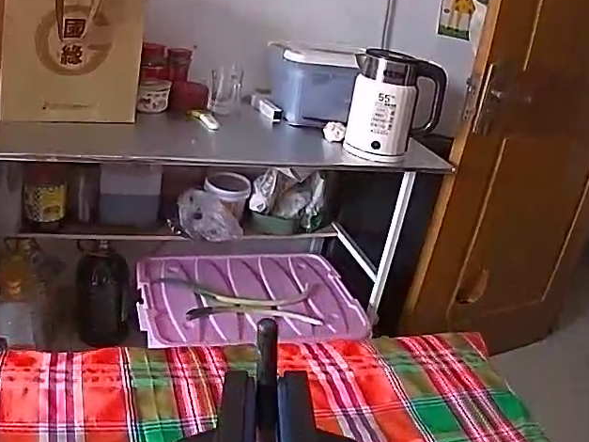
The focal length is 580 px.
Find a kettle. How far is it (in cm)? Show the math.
Location: (382, 103)
Endpoints: (387, 160), (403, 54)
Apparent size = √((403 − 387)² + (160 − 54)²) = 107 px
Actual size ≈ 24.0 cm
Depth = focal length × actual size ÷ apparent size = 580 × 24.0 ÷ 107 = 130.1 cm
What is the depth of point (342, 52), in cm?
145.6
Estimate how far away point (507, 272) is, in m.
1.690
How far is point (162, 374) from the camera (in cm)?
58.3
